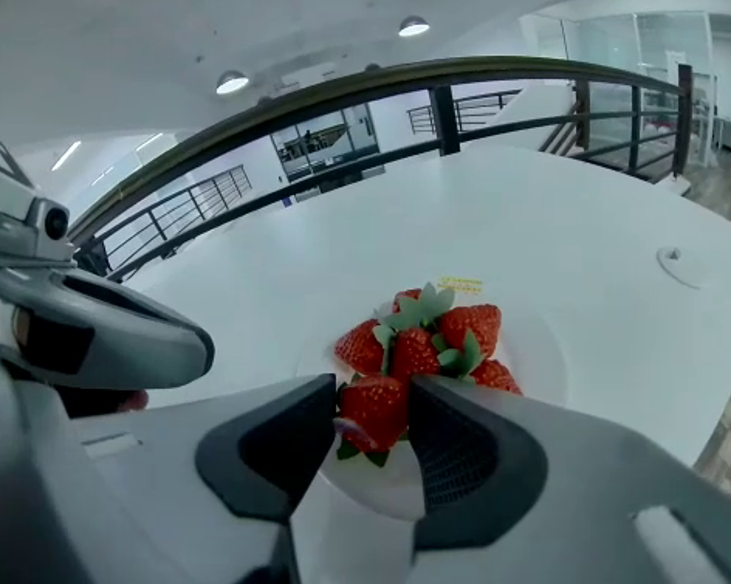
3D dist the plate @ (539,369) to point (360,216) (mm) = 307
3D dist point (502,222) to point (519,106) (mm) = 2906
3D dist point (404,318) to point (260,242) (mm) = 346
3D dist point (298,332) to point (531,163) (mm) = 484
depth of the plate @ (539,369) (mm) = 110
